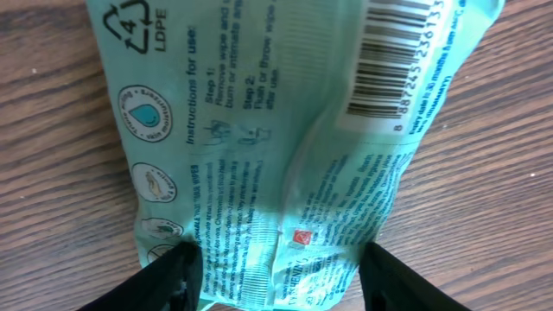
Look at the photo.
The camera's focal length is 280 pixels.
[request] Teleop check: in the wrist view, should I jog up or down to line up with the teal wipes packet at <277, 94>, and how far?
[A] 2.2 inches up [B] 2.2 inches down
[reply] A
